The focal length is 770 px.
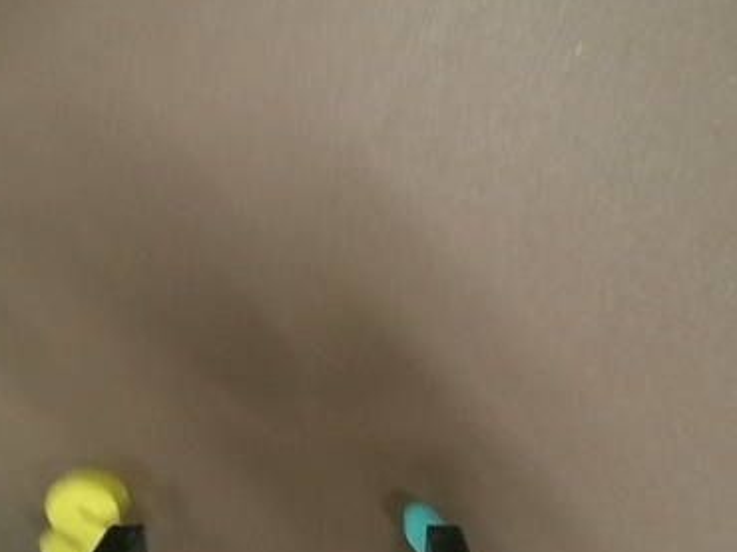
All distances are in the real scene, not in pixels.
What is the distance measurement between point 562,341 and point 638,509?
0.159 feet

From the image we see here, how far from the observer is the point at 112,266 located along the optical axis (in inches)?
7.65

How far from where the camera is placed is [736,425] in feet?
0.651

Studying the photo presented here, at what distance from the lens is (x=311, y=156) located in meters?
0.191

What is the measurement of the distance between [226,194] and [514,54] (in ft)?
0.257

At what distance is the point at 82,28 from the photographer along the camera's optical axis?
0.611ft

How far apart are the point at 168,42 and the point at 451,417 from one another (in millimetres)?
117

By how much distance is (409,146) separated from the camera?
7.48 inches

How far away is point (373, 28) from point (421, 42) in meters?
0.012

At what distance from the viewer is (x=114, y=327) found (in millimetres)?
197

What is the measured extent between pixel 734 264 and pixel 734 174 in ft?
0.072

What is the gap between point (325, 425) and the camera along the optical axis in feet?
0.655

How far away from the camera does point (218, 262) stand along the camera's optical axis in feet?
0.637

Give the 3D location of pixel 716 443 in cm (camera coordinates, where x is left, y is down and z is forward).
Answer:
(-8.8, 4.2, 19.9)

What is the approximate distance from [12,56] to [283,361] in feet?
0.335

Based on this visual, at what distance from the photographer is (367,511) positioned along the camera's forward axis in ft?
0.665

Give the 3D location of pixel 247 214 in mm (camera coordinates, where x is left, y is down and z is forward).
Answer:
(30, -15, 192)

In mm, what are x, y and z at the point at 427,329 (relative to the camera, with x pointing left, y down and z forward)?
(-15, 14, 196)
